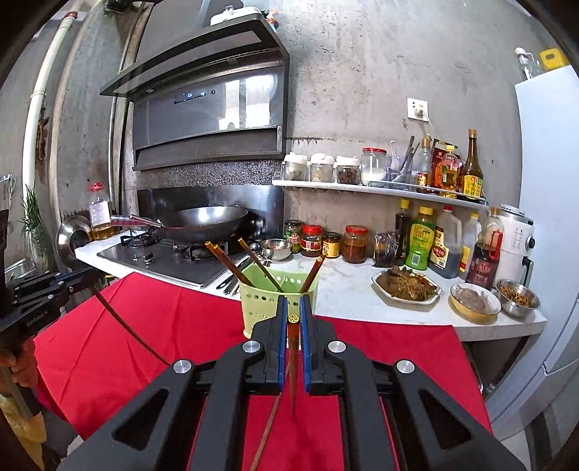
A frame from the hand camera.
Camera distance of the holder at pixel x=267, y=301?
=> 38.6 cm
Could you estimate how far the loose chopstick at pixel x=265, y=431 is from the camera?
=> 23.3 cm
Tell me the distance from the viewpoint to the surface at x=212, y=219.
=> 91.4 cm
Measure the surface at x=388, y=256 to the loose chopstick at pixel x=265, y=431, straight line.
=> 71.4 cm
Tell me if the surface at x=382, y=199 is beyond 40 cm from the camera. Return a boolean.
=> True
